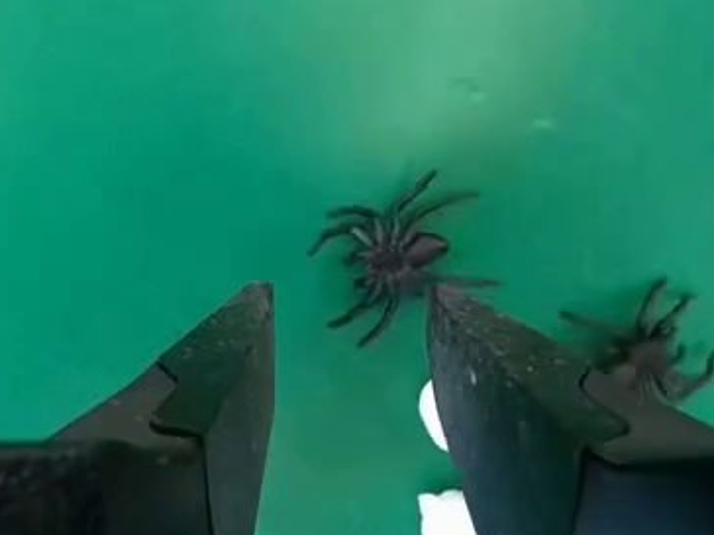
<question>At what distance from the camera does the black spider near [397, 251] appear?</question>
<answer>~11.9cm</answer>
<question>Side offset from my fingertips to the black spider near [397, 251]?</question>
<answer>right 0.9cm</answer>
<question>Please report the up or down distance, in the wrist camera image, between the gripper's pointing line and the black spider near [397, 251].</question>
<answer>up 0.6cm</answer>
